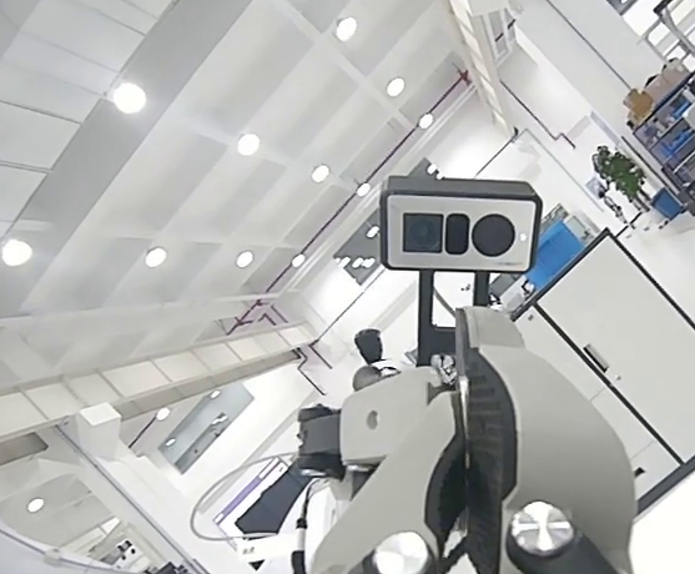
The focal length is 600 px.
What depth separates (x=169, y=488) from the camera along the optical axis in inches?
251.89

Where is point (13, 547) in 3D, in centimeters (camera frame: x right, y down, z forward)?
(-29.3, 22.5, 52.7)

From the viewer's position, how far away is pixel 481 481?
12.0cm

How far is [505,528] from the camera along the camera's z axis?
3.71 inches

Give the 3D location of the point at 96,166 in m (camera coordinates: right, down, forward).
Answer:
(-1.916, -0.936, 5.135)

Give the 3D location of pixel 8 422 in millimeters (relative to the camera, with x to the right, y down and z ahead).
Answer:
(-2922, 1159, 5416)

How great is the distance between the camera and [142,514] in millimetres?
6026

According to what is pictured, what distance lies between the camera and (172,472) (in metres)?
6.685

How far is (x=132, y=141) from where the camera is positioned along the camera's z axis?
514.3 centimetres

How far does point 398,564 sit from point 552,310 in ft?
7.273

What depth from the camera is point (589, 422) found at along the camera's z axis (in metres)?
0.105

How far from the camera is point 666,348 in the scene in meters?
2.071

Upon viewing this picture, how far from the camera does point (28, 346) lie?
5.670m
